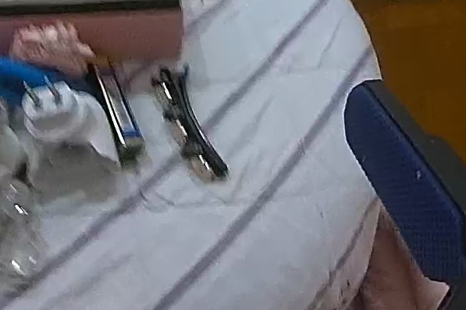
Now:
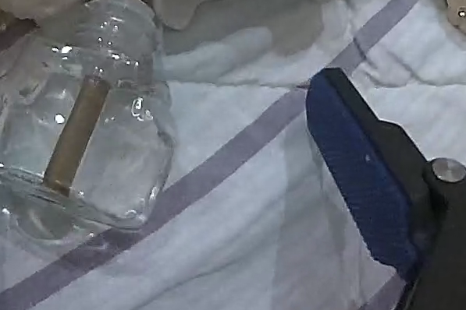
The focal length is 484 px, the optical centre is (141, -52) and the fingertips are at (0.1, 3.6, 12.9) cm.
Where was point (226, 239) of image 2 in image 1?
[77, 279]
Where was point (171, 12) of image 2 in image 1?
[39, 184]
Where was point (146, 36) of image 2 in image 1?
[27, 197]
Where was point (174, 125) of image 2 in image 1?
[44, 235]
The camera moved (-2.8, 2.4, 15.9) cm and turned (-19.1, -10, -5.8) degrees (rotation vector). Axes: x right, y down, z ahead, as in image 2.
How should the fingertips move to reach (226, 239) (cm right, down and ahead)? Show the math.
In image 1: (77, 279)
Lens distortion: too large to triangulate
Depth ≈ 10.1 cm
Right of the camera ≈ 2.1 cm
Down from the camera ≈ 7.1 cm
Offset = (right, down, depth) − fingertips = (2.1, 7.1, 10.1) − (0.1, 3.6, 12.9) = (2.0, 3.5, -2.8) cm
Between the fingers? no
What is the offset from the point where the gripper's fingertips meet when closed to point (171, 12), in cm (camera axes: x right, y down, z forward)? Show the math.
In image 1: (39, 184)
Lens distortion: too large to triangulate
Depth ≈ 13.3 cm
Right of the camera = (x − centre x) × depth ÷ focal length = (171 − 141) × 13.3 ÷ 484 = 0.8 cm
Down from the camera = (y − centre y) × depth ÷ focal length = (12 − (-52)) × 13.3 ÷ 484 = 1.8 cm
Offset = (right, down, depth) − fingertips = (0.8, 1.8, 13.3) − (0.1, 3.6, 12.9) = (0.7, -1.8, 0.4) cm
Between the fingers? maybe
